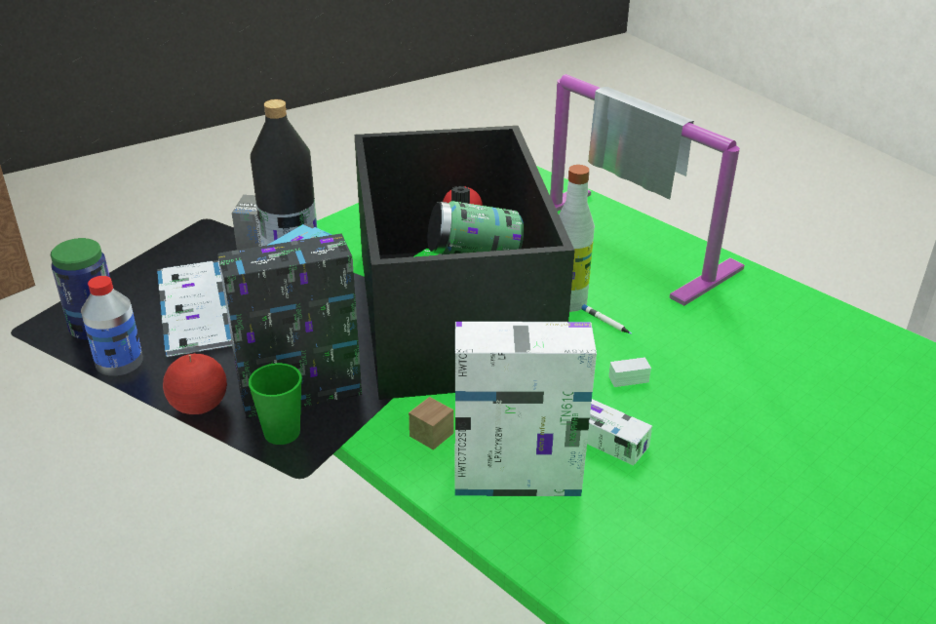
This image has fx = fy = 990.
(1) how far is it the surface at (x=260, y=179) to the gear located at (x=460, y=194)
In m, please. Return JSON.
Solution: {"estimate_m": 0.30}
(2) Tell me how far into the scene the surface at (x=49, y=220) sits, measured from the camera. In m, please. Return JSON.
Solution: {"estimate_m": 3.53}
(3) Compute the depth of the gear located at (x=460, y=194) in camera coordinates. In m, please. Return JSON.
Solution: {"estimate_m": 1.49}
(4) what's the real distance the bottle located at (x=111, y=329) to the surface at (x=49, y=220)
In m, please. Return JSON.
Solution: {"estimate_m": 2.43}
